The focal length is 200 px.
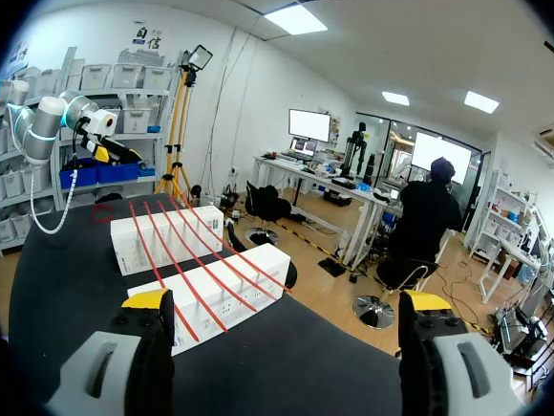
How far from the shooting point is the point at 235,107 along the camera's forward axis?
2.626 meters

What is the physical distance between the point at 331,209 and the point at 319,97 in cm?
251.3

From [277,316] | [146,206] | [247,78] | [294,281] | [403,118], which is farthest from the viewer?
[403,118]

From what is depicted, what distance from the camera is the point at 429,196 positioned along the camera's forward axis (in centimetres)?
102.2

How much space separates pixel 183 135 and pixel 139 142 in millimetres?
562

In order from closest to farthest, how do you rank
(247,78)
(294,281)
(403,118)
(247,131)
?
(294,281)
(247,78)
(247,131)
(403,118)

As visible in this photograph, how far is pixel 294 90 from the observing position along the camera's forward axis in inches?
130.57

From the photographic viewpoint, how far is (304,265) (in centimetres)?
182.5

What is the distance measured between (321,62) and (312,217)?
283.0 centimetres

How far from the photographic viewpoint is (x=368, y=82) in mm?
3209

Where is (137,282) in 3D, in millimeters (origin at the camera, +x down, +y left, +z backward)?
(161, 305, -337)

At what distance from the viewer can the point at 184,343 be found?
23.1 cm

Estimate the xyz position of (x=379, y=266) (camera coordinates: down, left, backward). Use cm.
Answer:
(39.8, -69.1, -119.7)

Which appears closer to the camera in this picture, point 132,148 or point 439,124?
point 132,148

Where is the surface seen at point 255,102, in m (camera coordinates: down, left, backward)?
(-1.645, 0.353, -2.847)

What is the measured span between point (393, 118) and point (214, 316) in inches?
242.27

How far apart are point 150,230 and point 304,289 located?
4.565 ft

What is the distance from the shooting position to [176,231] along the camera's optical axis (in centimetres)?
37.3

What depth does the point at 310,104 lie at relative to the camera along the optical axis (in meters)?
3.796

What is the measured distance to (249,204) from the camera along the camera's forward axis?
6.786 ft

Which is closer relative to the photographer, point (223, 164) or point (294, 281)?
point (294, 281)

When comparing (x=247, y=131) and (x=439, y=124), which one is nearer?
(x=247, y=131)

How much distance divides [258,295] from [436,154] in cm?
200.8
